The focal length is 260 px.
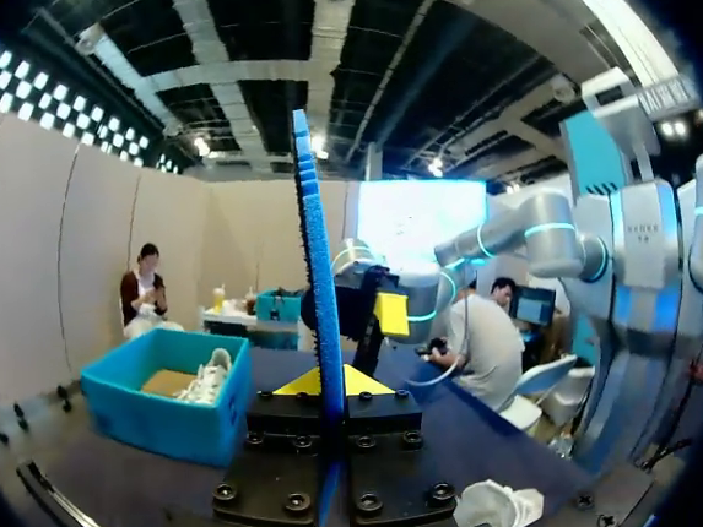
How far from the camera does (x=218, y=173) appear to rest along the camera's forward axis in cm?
613.8

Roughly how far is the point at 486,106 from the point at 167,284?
5.680 m

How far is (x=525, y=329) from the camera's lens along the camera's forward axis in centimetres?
218.0

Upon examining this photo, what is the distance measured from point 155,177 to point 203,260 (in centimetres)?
101.9

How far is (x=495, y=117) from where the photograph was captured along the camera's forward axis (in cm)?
398.5

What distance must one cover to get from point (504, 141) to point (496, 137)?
239 mm

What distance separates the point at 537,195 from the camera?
40.4 cm

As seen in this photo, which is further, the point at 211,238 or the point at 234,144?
the point at 234,144

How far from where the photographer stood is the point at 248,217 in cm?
239.1

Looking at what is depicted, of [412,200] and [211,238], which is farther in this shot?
[211,238]

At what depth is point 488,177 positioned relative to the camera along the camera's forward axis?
6081 millimetres

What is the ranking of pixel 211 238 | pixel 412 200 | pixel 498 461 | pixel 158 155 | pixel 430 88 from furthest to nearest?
pixel 158 155, pixel 430 88, pixel 211 238, pixel 412 200, pixel 498 461

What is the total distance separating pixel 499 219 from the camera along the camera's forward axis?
0.522 m

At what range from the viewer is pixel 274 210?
2.384 metres

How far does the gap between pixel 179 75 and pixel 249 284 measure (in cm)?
422.5

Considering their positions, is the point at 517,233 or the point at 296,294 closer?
the point at 517,233

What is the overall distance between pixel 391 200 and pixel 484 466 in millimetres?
1931

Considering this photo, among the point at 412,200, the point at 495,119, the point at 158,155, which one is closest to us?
the point at 412,200

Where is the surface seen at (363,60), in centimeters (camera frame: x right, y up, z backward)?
(25.0, 328.7, -326.1)

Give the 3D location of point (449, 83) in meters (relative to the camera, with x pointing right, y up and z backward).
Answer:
(1.739, 3.096, -3.467)

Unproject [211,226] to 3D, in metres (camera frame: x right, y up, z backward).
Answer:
(-1.443, 0.394, -2.398)

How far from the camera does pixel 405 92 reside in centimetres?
395.0

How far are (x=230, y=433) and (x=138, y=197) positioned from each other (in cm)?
230.6
